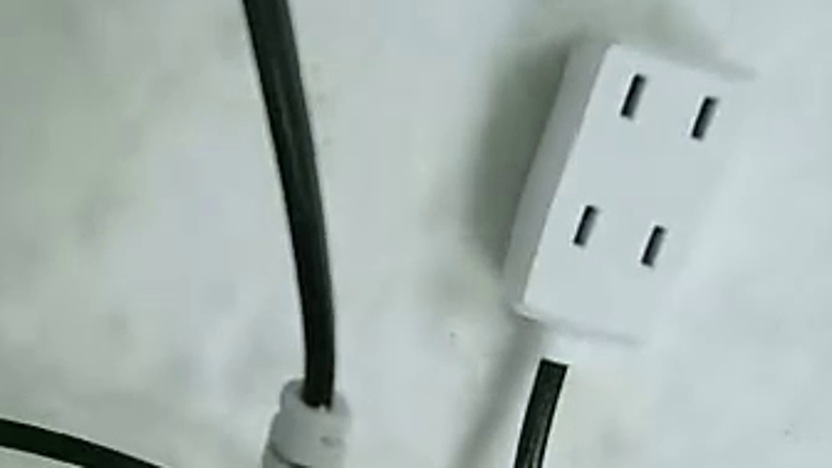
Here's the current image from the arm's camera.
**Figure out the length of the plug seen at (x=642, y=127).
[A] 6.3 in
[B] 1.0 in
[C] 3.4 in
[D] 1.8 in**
[D] 1.8 in

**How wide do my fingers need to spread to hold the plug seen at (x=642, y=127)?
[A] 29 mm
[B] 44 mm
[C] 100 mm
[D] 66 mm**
[A] 29 mm

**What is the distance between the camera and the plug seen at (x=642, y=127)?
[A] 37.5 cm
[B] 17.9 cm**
[B] 17.9 cm

